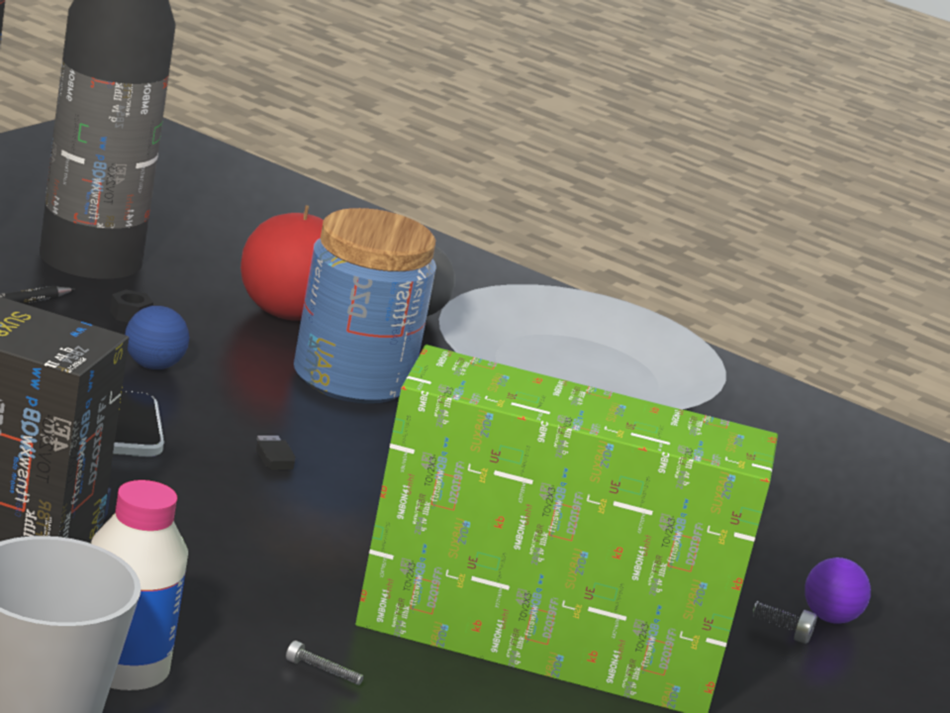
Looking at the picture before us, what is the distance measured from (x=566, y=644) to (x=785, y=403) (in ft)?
1.558

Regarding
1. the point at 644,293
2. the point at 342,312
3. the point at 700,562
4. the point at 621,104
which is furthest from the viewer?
the point at 621,104

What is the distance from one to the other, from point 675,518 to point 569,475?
0.202 feet

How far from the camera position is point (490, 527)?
1278 millimetres

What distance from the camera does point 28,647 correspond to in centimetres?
110.2

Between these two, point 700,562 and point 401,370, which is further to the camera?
point 401,370

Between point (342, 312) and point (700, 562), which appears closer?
point (700, 562)

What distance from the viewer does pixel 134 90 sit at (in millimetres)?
1635

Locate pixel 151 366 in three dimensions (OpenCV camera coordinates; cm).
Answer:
(-21.6, 0.7, 155.8)

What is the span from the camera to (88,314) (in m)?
1.631

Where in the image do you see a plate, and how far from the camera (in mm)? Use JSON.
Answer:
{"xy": [585, 342], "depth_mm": 1742}

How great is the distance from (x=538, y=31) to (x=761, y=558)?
11.670ft

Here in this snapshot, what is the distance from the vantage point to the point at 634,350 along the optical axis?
1.739 meters

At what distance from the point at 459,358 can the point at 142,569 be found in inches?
8.89

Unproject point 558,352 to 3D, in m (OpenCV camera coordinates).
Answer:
(0.062, -0.003, 1.716)

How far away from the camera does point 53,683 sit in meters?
1.115

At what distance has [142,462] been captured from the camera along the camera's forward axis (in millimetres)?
1447

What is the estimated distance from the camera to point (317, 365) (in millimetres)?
1574

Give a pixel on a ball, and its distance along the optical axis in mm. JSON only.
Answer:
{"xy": [837, 590], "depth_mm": 1403}
